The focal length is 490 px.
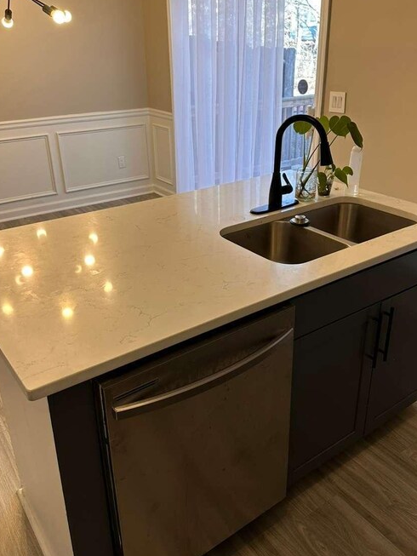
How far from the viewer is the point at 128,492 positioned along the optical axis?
1.25 meters

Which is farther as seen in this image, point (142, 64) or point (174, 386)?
point (142, 64)

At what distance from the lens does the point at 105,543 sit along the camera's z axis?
131cm

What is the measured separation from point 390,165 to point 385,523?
1.97 meters

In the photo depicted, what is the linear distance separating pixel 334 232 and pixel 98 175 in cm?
337

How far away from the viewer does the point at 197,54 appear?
3.90 m

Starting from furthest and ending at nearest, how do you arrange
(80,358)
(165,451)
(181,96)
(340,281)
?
(181,96)
(340,281)
(165,451)
(80,358)

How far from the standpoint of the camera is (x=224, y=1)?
3.51 metres

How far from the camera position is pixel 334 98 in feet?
10.1

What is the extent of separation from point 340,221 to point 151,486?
134 centimetres

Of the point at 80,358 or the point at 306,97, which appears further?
the point at 306,97

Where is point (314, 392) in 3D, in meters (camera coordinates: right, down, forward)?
(0.35, 0.38, 1.64)

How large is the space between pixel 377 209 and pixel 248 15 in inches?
84.7

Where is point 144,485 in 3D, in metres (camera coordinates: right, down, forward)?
(-0.16, 0.53, 1.27)

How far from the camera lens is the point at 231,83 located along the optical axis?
369 centimetres

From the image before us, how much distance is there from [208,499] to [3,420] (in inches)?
48.4

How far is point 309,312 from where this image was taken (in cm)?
147

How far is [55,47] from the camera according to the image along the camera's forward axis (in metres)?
4.33

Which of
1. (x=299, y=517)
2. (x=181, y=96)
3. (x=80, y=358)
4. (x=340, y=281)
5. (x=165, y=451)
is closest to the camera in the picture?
(x=80, y=358)

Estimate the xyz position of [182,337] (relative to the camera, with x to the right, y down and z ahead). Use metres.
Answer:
(-0.06, 0.14, 1.17)

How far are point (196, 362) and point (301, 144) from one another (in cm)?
286

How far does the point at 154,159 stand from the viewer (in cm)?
518

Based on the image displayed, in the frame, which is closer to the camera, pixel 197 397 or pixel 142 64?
pixel 197 397
